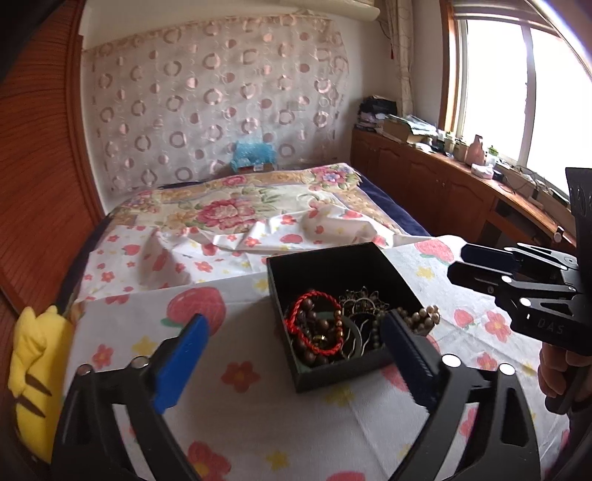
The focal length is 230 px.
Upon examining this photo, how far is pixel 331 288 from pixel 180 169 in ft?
6.32

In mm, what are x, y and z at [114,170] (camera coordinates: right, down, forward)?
(-1600, -714, 1435)

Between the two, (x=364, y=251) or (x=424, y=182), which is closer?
(x=364, y=251)

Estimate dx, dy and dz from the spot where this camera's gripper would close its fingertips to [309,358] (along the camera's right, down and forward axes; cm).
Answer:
(1.2, 5.9, 5.4)

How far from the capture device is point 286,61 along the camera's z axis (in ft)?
4.62

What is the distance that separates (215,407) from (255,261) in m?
0.56

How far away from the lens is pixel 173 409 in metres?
0.15

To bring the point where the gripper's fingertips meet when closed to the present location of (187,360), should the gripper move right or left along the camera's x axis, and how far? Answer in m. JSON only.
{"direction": "left", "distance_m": 0.047}

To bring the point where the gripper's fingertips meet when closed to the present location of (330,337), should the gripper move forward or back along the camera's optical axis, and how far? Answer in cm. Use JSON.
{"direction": "forward", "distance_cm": 7.0}

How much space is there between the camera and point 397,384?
0.584 ft

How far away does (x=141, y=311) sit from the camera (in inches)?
9.27

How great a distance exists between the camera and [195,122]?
151.1 cm

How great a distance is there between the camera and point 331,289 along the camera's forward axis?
265 millimetres

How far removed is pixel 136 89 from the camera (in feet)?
3.69

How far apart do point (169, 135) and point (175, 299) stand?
1830 mm

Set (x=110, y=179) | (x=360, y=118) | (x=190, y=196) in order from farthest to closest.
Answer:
1. (x=360, y=118)
2. (x=110, y=179)
3. (x=190, y=196)

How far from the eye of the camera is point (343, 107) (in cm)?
179.2

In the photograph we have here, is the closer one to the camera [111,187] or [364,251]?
[364,251]

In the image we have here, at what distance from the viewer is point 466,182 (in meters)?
1.01

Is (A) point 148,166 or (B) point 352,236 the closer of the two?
(B) point 352,236

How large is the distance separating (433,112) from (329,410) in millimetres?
2151

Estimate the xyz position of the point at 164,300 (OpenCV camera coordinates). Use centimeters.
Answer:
(-16.8, 6.2, 25.3)

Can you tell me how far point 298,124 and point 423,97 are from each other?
1184 millimetres

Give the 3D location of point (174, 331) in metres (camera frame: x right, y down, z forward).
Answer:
(-0.137, 0.090, 0.220)

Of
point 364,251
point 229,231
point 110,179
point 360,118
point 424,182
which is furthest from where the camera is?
point 360,118

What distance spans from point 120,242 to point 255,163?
135.2 centimetres

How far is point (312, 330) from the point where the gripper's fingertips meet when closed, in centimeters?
8.6
